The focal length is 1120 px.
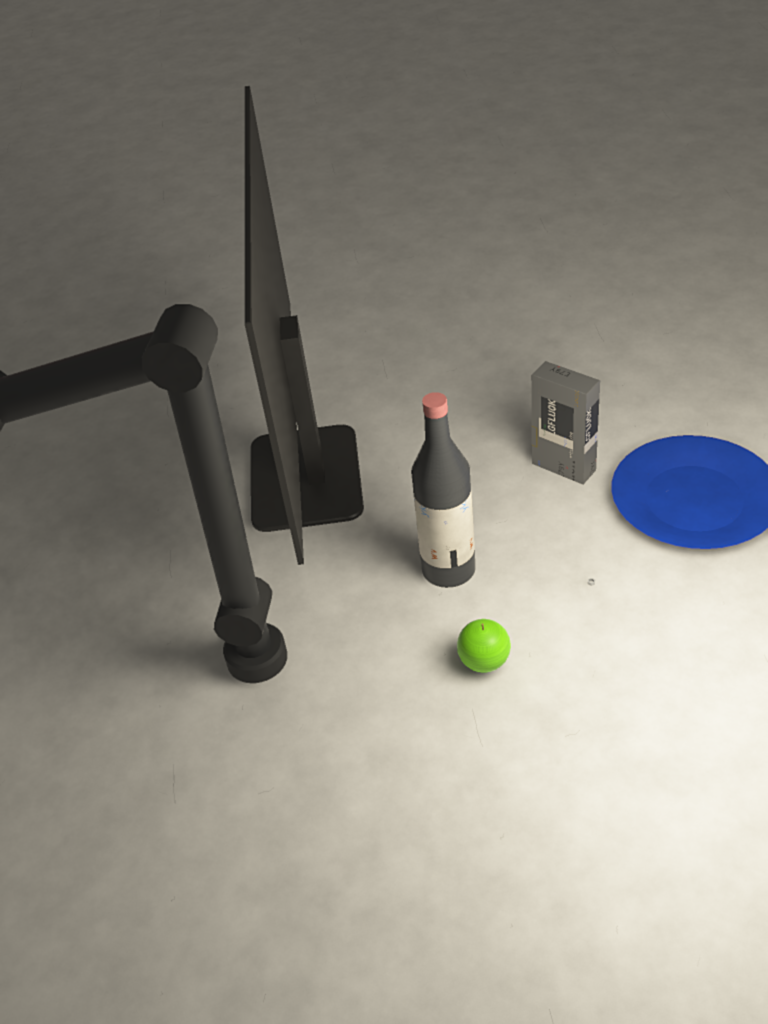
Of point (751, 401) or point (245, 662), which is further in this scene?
point (751, 401)

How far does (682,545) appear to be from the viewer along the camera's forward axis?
152.7cm

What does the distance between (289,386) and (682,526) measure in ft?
1.94

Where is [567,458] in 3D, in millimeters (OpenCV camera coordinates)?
(271, -79, 1647)

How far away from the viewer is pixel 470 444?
1753 mm

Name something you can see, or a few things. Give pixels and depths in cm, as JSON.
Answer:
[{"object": "bottle", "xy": [443, 501], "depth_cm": 142.7}, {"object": "plate", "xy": [693, 491], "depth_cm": 162.4}]

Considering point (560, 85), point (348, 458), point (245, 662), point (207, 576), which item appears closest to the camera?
point (245, 662)

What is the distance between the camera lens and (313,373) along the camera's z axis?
192.6 centimetres

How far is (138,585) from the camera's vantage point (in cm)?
160.4

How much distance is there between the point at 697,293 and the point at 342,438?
711 millimetres

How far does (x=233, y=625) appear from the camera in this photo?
1382mm

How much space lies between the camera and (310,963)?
3.876ft

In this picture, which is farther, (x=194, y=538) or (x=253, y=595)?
(x=194, y=538)

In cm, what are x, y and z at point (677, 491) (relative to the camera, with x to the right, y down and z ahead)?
(42.8, -3.0, 162.7)

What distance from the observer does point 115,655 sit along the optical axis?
4.966ft

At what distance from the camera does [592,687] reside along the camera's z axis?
1.40 metres

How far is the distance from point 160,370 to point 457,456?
0.44m

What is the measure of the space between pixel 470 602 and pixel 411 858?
1.262 ft
